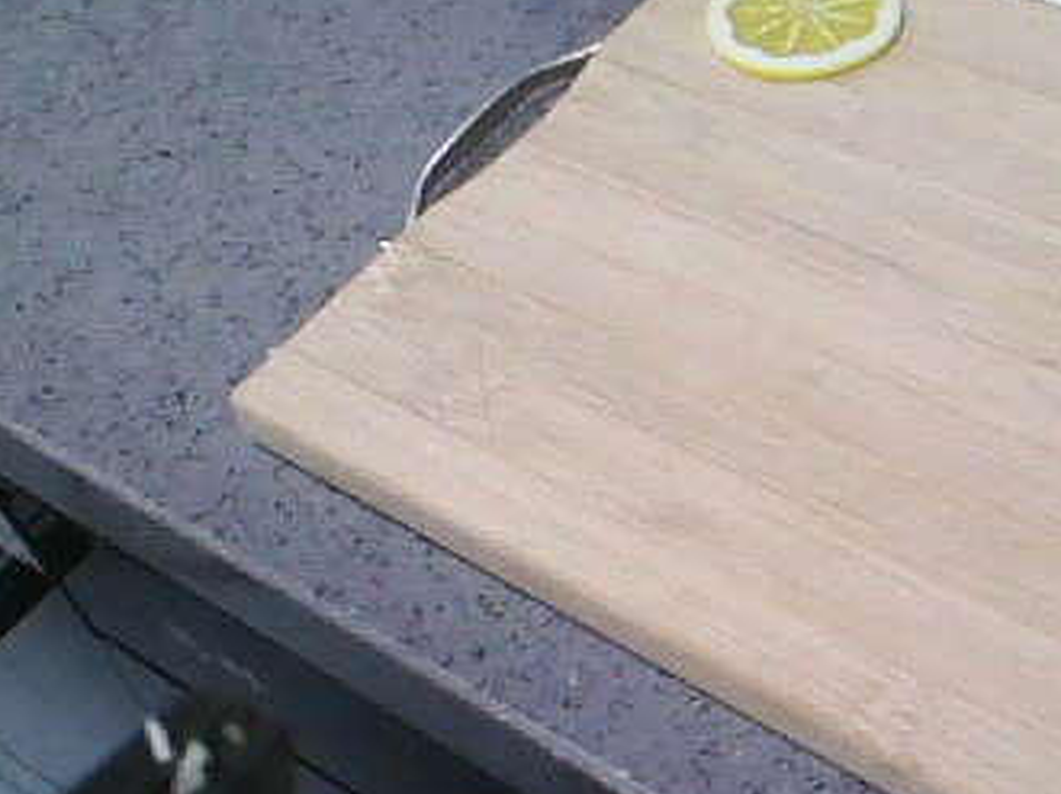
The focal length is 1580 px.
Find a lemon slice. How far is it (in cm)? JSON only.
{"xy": [798, 17], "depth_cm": 47.4}
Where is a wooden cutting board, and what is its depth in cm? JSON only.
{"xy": [908, 393], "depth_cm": 38.1}
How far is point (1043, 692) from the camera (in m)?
0.327
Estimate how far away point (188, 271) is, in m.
0.452
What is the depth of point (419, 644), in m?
0.364
